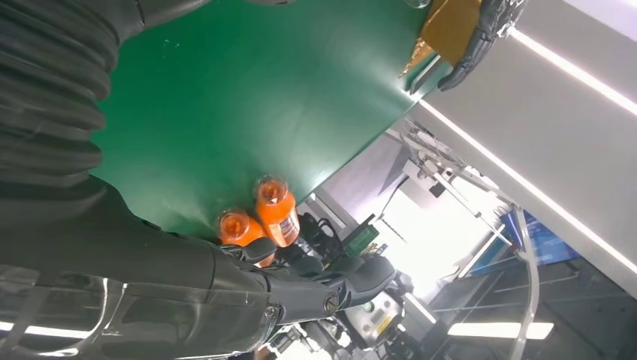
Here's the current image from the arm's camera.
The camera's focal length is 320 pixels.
- Depth reading at the point at [315, 238] in m? Leave out the unit.
= 1.67
- If you stretched a string from the point at [378, 305] straight to the point at [383, 331], how long would it be in m? Leave out the unit.
= 0.11
- How far is the point at [353, 249] beyond the point at [383, 331] as seen from the camera in m? Leave out the unit.
= 0.47
- Tell me the distance between the camera and the point at [378, 305]. (Unit: m) Leave out the unit.
= 1.51
